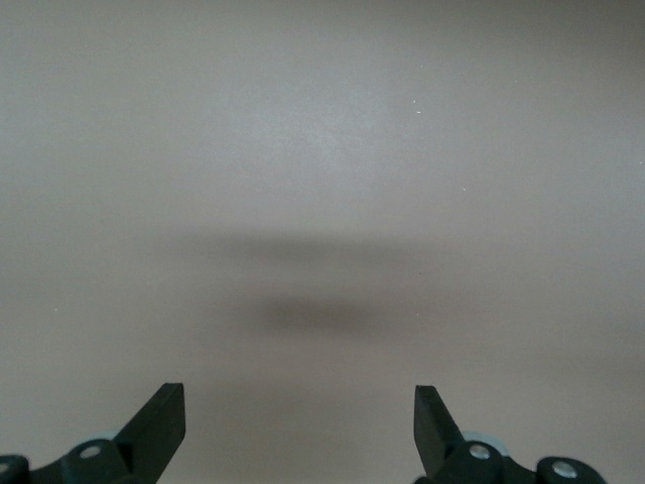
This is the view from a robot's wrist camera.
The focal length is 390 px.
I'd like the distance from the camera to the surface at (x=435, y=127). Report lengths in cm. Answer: 44.0 centimetres
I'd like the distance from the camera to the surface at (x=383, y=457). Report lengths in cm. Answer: 50.3 centimetres
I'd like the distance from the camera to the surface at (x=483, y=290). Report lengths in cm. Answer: 47.0 centimetres
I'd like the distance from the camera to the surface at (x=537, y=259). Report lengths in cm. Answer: 46.4 centimetres
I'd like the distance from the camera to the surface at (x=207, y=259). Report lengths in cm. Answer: 45.9 centimetres
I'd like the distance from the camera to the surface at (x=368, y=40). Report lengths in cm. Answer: 42.6 centimetres
